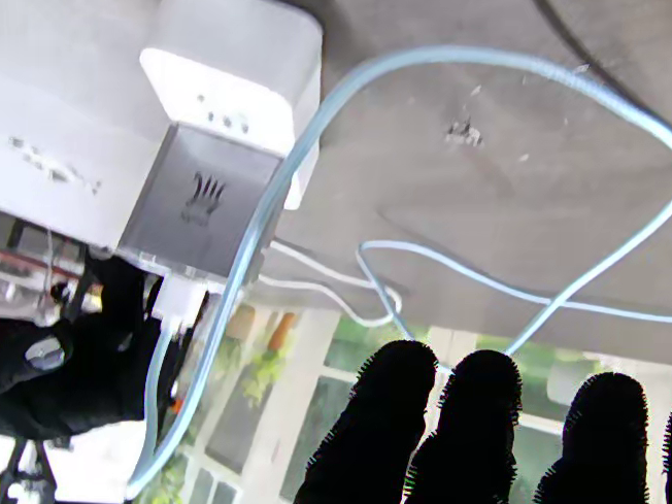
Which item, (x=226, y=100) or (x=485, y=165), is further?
(x=485, y=165)

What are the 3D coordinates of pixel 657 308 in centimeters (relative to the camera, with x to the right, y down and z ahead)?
(22.1, 3.9, 36.3)

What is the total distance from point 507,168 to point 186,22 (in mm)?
140

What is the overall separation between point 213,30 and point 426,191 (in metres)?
0.157

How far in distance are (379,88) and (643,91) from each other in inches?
3.76

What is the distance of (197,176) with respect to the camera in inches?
8.39

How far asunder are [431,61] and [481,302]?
1.304 ft

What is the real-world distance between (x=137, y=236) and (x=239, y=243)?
36 mm

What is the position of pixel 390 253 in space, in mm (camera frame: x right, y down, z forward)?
(49, 1, 490)

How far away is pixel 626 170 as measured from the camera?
206 mm

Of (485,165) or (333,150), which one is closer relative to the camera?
(485,165)

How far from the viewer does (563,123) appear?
7.62 inches

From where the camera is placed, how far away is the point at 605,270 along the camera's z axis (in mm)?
325

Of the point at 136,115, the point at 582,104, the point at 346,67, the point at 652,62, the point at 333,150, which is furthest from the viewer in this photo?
the point at 136,115

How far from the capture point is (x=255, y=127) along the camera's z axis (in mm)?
201

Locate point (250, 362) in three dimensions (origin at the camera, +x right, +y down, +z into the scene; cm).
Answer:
(-14.2, 19.0, 99.3)

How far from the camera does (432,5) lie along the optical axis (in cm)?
16.1

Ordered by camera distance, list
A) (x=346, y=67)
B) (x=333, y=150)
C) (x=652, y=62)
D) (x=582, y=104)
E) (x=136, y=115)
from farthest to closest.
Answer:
(x=136, y=115) > (x=333, y=150) > (x=346, y=67) > (x=582, y=104) > (x=652, y=62)

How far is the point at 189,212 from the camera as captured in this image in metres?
0.211

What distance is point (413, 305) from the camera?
0.717 metres

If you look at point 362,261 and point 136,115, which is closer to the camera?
point 136,115

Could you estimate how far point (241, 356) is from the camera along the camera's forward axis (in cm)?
101.6

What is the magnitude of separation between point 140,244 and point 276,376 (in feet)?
2.475
